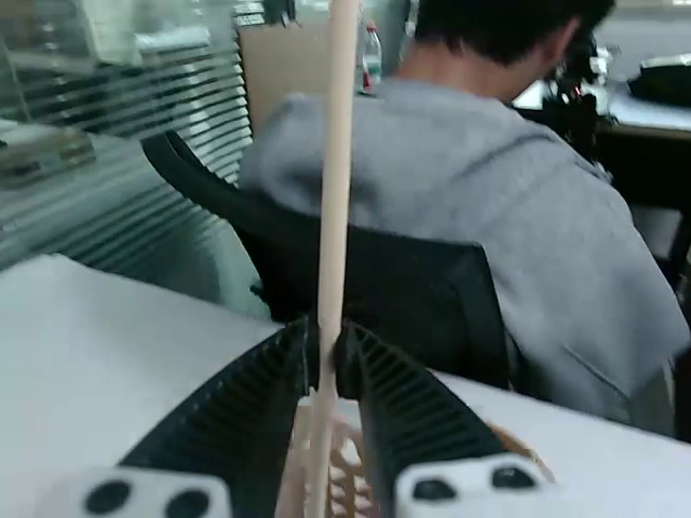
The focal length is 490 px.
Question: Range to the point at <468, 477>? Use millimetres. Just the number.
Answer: 79

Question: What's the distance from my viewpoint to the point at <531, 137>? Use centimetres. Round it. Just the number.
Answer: 49

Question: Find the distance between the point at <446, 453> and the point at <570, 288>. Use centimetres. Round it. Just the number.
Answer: 43

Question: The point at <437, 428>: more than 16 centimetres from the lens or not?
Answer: No.

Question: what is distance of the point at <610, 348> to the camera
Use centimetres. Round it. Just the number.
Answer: 48

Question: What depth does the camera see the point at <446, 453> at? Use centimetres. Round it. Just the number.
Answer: 9

